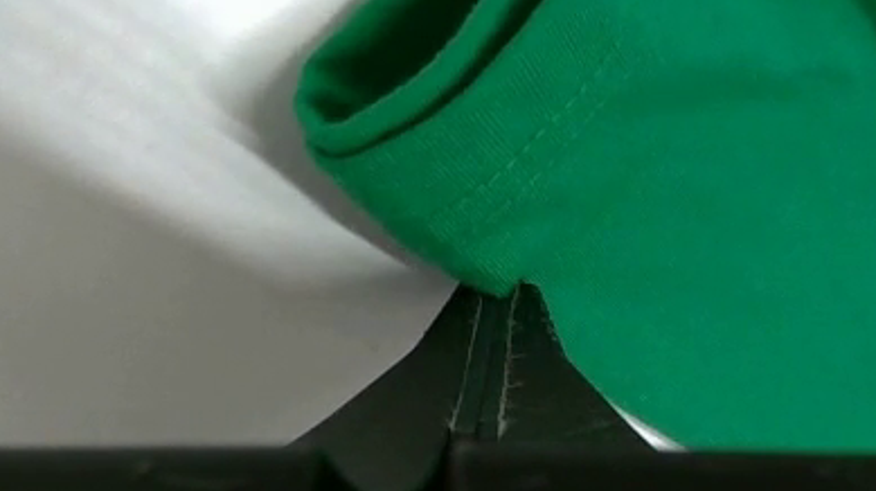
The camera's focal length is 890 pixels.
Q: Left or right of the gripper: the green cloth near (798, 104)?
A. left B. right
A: B
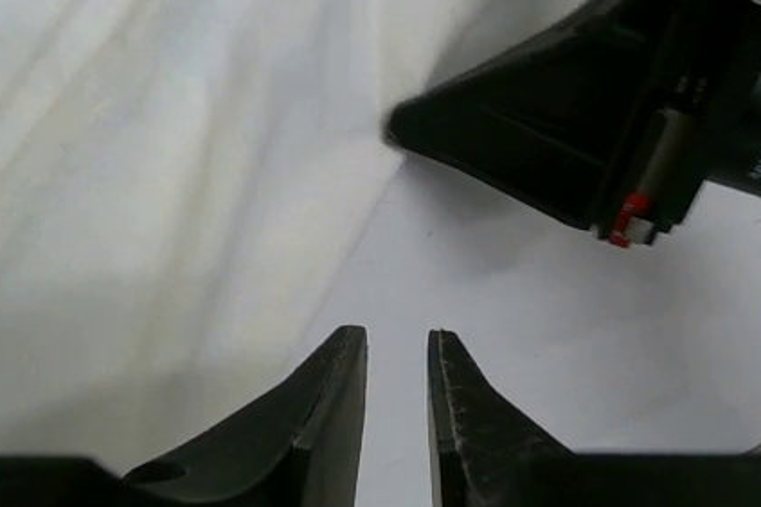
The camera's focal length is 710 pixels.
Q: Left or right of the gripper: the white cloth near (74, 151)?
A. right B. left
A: B
